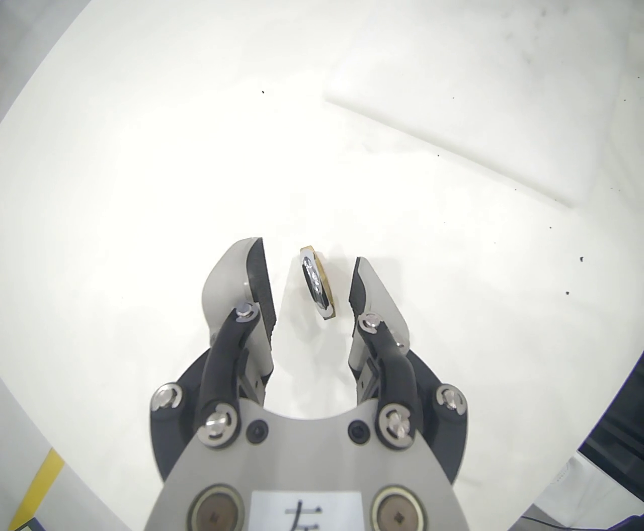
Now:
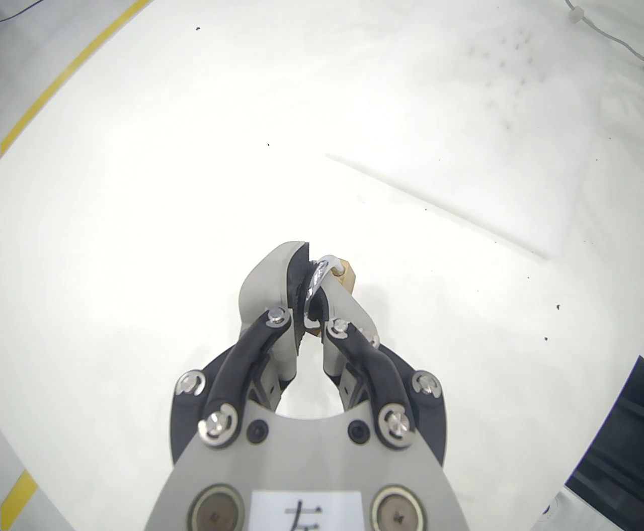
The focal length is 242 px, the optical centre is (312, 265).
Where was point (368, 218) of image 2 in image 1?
[373, 168]
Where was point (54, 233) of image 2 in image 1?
[50, 204]
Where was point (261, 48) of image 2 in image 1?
out of view
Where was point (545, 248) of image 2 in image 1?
[570, 195]
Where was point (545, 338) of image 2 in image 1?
[566, 292]
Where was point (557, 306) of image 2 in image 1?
[581, 259]
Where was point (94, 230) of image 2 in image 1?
[89, 197]
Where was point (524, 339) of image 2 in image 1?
[543, 294]
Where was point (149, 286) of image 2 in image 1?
[148, 251]
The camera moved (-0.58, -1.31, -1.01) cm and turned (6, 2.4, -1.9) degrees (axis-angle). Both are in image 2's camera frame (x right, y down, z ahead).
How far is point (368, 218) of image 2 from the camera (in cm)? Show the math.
Same point in image 1: (373, 168)
Lens distortion: small
With the camera's turn undone = (373, 168) rotated by (-6, -2.4, 1.9) degrees = (363, 199)
Disparity in y = 199 - 218 = -19 px
Pixels from centre = 199 - 265 = -66 px
Depth = (focal length * move down - pixels from centre * move ahead) / disparity = (242 * (-1.31) - (-66) * (-1.01)) / (-19) = (-317.02 - 66.66) / (-19) = -383.68 / (-19) = 20.2 cm
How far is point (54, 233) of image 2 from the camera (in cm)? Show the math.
Same point in image 1: (50, 204)
Lens distortion: too large to triangulate
Depth by eye: about 20.6 cm
